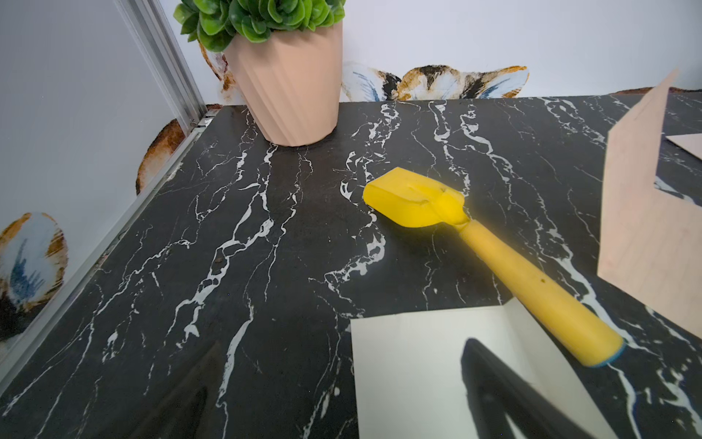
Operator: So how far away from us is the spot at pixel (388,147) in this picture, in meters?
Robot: approximately 0.30 m
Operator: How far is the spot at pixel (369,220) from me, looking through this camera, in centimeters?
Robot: approximately 23 cm
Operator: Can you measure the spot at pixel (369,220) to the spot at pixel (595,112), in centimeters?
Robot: approximately 35 cm
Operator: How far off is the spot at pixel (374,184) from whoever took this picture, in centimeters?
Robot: approximately 24 cm
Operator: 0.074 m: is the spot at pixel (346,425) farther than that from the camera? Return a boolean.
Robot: true
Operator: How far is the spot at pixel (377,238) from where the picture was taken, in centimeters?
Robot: approximately 22 cm
